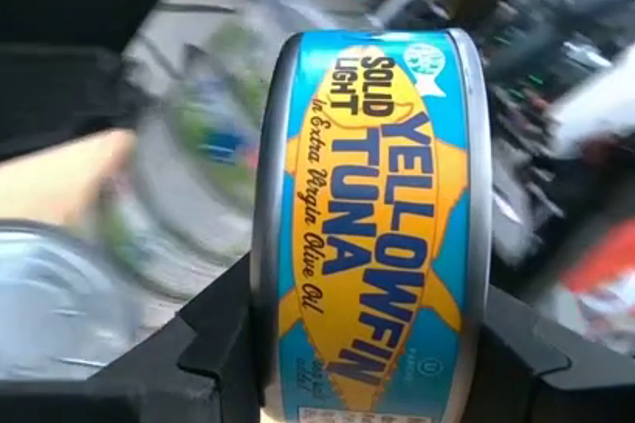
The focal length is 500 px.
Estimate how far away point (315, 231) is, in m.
0.072
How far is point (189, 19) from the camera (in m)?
2.795
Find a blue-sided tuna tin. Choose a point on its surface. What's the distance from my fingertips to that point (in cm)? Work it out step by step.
Where the fingertips would meet: at (335, 280), depth ≈ 11.0 cm
Blue-sided tuna tin: at (370, 219), depth ≈ 7.1 cm
Forward = object depth - fingertip depth = 7.1 - 11.0 = -3.9 cm
Right of the fingertips ≈ 0.1 cm
Down from the fingertips ≈ -1.5 cm
Straight-line distance = √(forward² + right² + down²) = √((-3.9)² + 0.1² + (-1.5)²) = 4.2 cm
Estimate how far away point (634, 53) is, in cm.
349.3
